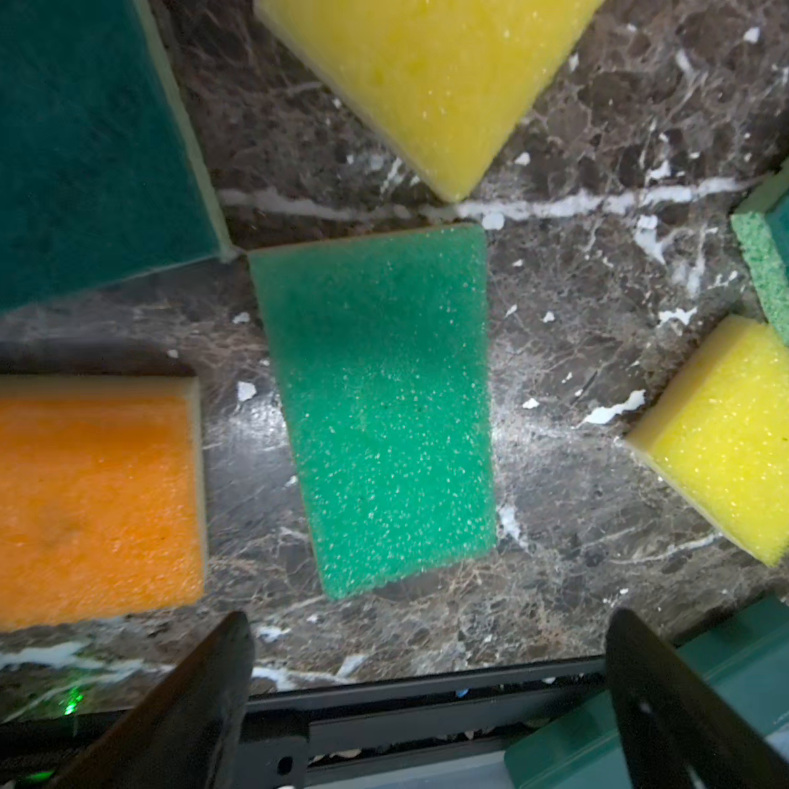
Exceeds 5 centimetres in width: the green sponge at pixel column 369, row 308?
yes
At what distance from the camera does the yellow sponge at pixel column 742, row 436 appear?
~19.4 centimetres
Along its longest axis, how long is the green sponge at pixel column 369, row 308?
~11.5 centimetres
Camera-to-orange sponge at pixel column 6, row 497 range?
~12.1 centimetres
